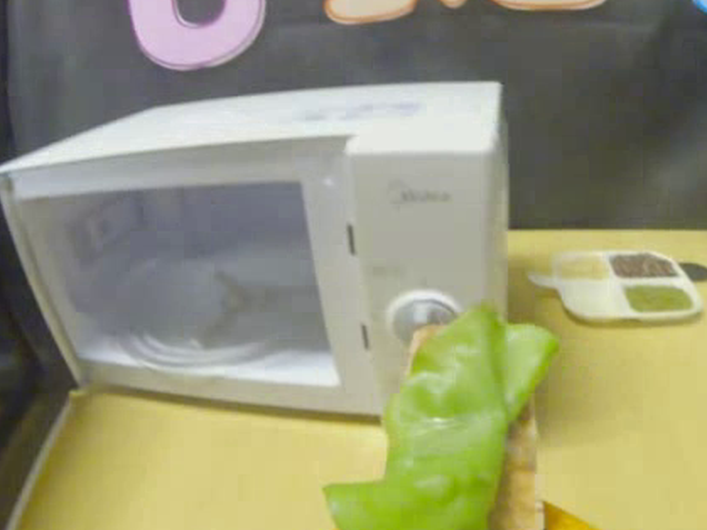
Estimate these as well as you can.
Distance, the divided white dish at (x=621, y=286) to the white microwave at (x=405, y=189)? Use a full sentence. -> A straight line from the divided white dish at (x=621, y=286) to the white microwave at (x=405, y=189) would be 0.376 m long.
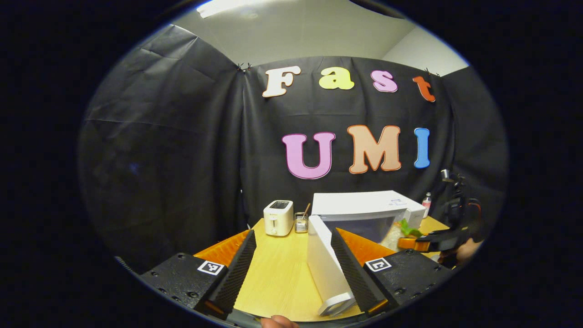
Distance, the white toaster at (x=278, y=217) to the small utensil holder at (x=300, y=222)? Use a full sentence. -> A straight line from the white toaster at (x=278, y=217) to the small utensil holder at (x=300, y=222) would be 0.159 m long.
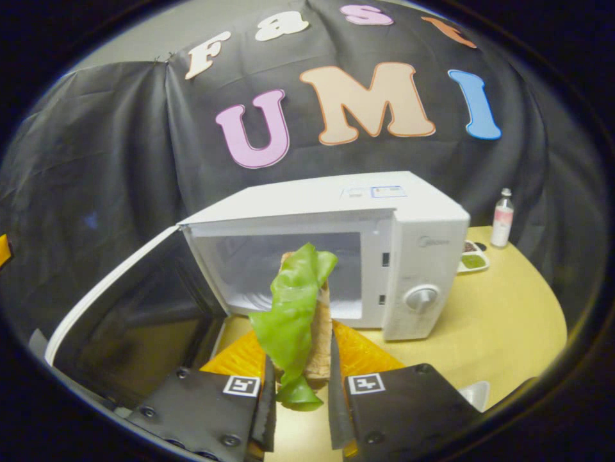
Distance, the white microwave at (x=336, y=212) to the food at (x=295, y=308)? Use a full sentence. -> A straight line from the white microwave at (x=336, y=212) to the food at (x=295, y=308) would be 0.149 m long.
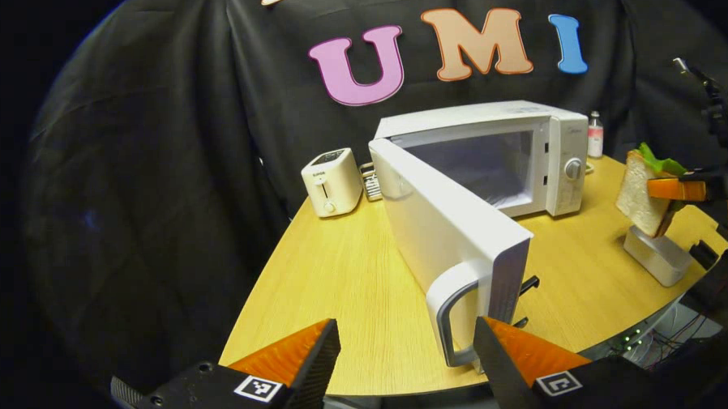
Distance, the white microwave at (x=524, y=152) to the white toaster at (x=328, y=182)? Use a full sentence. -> A straight line from the white microwave at (x=524, y=152) to the white toaster at (x=328, y=182) would be 0.475 m long.
